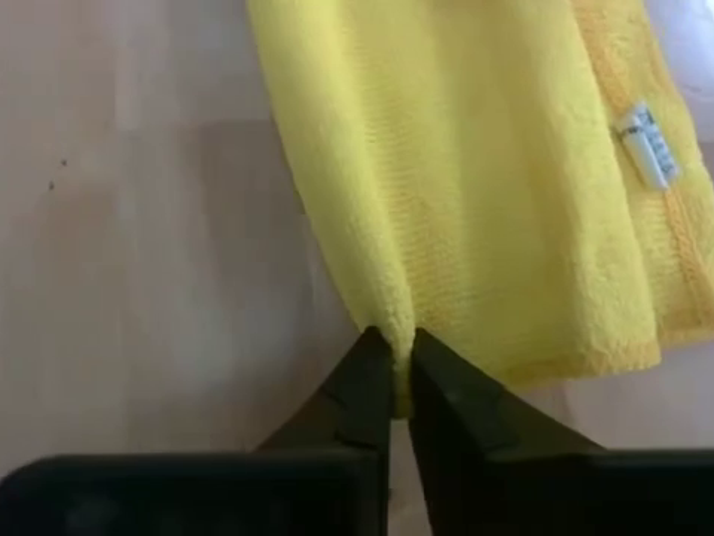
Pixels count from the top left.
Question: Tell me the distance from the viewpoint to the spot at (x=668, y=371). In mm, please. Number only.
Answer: 115

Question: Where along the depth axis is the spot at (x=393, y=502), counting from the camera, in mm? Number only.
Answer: 103

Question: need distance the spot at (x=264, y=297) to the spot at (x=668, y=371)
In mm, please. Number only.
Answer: 98

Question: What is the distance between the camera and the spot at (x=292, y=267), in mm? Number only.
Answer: 112

